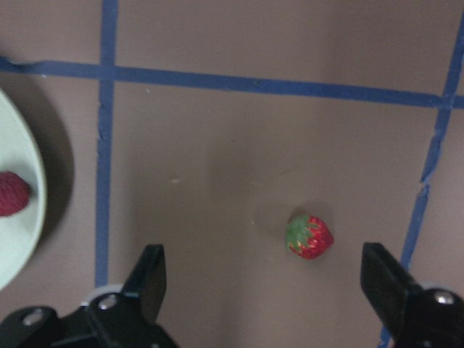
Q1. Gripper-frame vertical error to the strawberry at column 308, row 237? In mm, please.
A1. 23 millimeters down

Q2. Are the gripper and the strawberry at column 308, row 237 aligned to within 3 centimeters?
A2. no

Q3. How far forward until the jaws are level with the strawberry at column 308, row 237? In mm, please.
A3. 78 millimeters

